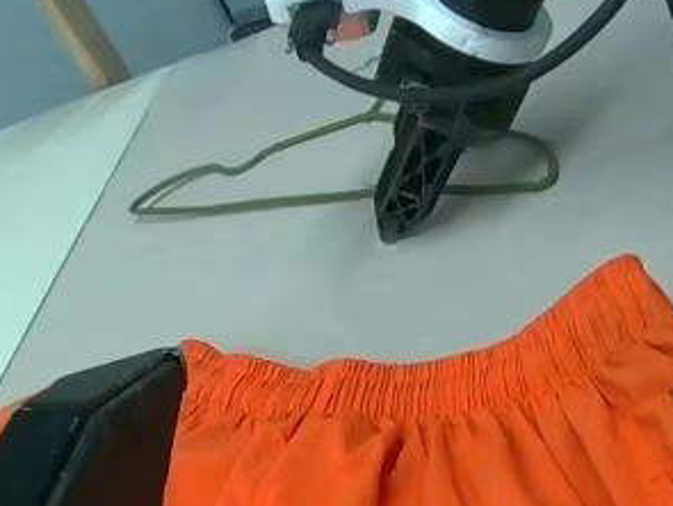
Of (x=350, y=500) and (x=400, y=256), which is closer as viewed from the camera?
(x=350, y=500)

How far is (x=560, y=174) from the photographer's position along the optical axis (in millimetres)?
413

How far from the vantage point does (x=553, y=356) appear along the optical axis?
29.5 cm

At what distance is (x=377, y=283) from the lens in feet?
1.335

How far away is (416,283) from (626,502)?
17.1 cm

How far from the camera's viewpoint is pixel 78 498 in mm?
72

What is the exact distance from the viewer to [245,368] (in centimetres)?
36.5

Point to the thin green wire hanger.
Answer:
(249, 197)

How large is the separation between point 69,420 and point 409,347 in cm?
29.2

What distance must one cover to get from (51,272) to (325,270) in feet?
0.680

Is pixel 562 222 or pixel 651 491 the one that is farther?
pixel 562 222

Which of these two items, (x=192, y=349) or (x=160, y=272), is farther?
(x=160, y=272)

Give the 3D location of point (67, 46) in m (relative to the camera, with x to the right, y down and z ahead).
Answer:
(-0.225, -0.172, 0.785)

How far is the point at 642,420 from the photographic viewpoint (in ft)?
0.824

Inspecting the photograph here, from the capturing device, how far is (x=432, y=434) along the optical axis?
0.302m

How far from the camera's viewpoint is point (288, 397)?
0.344 meters

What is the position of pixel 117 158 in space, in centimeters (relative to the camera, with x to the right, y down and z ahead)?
(-15.4, -6.6, 65.5)

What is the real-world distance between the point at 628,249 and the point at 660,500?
0.454 ft
